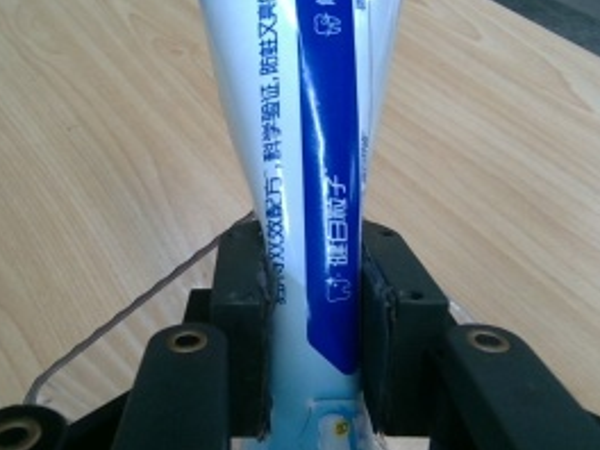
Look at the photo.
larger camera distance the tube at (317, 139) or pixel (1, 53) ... pixel (1, 53)
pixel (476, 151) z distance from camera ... 289 millimetres
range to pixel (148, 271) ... 245 millimetres
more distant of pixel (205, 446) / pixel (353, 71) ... pixel (353, 71)
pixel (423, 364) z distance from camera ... 75 millimetres
